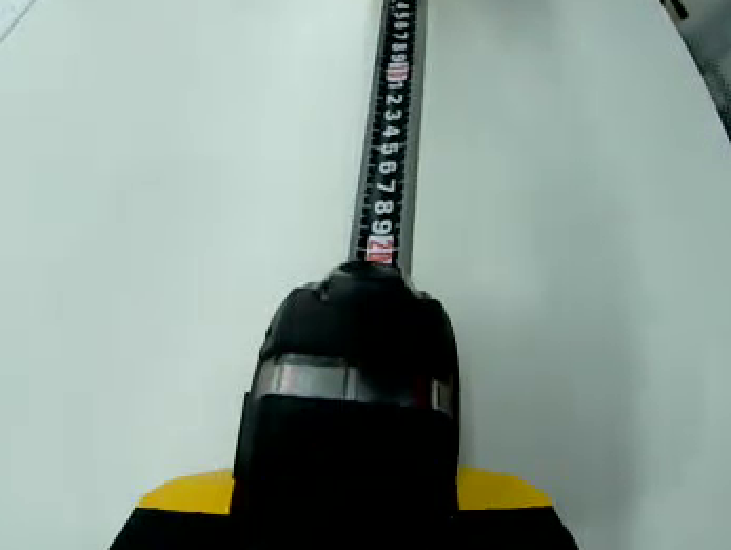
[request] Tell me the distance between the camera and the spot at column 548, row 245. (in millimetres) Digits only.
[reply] 189
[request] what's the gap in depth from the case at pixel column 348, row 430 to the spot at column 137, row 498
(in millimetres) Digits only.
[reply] 66
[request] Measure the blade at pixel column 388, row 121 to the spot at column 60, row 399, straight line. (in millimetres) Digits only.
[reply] 198
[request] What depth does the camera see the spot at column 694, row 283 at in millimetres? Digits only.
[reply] 185
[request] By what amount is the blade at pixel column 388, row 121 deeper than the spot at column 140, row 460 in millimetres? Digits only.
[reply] 53
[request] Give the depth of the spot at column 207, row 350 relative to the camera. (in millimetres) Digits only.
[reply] 168
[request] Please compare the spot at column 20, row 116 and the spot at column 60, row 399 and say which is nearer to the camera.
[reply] spot at column 60, row 399
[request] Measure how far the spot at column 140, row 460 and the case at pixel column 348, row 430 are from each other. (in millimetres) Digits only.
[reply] 121
